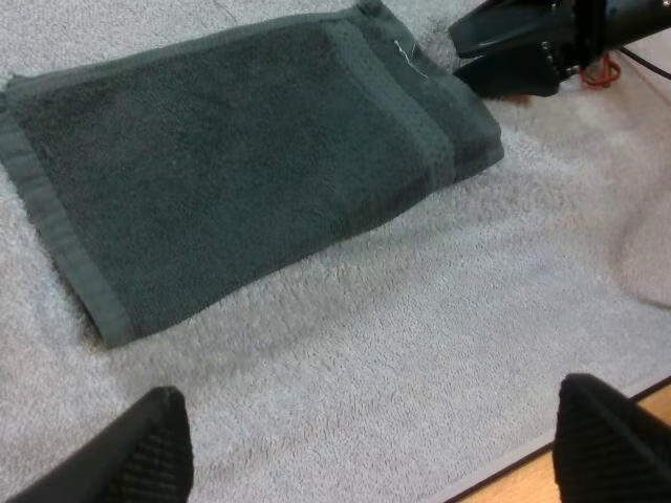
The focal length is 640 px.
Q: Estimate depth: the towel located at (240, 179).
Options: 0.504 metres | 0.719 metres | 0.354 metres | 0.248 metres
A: 0.354 metres
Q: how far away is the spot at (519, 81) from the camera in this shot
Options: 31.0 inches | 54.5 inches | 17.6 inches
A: 17.6 inches
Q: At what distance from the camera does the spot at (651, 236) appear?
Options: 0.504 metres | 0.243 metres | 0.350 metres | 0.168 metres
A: 0.504 metres
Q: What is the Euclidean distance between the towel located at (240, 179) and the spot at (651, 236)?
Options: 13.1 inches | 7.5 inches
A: 13.1 inches
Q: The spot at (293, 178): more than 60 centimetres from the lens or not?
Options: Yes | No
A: No
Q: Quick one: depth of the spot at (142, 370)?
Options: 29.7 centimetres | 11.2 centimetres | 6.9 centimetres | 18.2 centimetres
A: 29.7 centimetres
